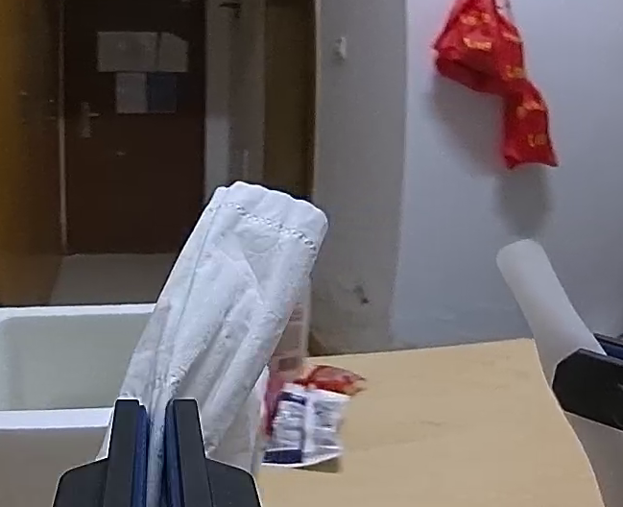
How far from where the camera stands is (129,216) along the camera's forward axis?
4.19m

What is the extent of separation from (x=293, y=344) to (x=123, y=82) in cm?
377.9

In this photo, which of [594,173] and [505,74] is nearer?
[505,74]

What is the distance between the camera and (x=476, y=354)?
821mm

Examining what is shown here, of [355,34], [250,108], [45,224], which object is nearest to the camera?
[355,34]

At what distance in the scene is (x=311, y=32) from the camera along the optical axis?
261.6 cm

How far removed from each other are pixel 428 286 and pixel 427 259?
9.5cm

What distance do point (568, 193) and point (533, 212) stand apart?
200mm

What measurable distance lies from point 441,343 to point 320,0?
59.22 inches

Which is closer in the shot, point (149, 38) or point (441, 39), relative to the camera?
point (441, 39)

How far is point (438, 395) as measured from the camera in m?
0.69

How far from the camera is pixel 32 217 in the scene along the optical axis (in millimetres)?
2372

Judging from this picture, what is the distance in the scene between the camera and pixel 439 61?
5.875 feet

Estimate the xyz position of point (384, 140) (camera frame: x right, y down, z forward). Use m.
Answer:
(0.259, -0.379, 2.000)

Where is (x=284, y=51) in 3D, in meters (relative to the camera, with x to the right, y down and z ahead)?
(-0.108, -1.085, 3.080)

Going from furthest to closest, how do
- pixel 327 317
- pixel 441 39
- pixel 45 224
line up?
pixel 45 224, pixel 327 317, pixel 441 39

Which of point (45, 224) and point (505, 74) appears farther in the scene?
point (45, 224)

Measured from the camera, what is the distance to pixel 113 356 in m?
0.41

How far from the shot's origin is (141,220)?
13.863 ft

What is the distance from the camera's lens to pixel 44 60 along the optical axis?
9.394 feet

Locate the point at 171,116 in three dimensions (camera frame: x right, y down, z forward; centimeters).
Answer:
(-98.8, -99.7, 412.8)

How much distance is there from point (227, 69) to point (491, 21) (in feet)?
9.10

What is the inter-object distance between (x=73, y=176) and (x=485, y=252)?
10.061 feet
